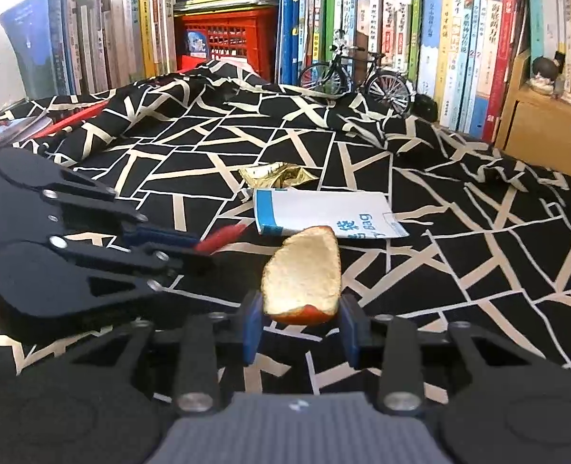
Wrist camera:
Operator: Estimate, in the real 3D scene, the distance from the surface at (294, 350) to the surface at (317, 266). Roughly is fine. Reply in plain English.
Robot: approx 8 cm
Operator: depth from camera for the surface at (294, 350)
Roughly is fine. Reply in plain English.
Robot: Its depth is about 21 cm.
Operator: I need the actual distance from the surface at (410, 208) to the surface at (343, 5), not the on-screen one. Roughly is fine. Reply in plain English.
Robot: Around 33 cm, point to point.
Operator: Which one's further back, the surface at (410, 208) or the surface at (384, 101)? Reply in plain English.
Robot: Looks like the surface at (384, 101).
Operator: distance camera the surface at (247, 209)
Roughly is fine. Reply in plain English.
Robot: The depth is 31 cm.
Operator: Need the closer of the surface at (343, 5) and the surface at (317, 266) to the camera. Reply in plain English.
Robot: The surface at (317, 266) is nearer the lens.
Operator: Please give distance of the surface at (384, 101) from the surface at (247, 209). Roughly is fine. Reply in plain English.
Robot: Best guess: 27 cm.
